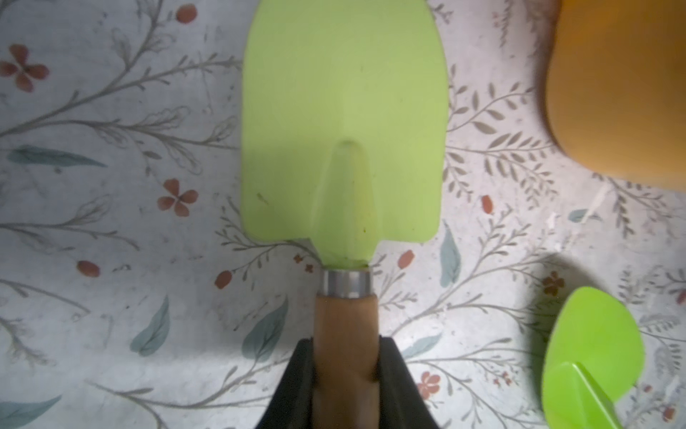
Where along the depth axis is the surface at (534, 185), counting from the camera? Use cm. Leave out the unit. 12.3
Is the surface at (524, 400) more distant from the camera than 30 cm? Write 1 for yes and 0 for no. 0
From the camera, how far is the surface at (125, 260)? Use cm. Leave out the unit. 9.5
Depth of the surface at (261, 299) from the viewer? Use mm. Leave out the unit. 105
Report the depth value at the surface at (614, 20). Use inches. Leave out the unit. 3.3
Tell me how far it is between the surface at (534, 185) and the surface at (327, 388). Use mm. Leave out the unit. 131
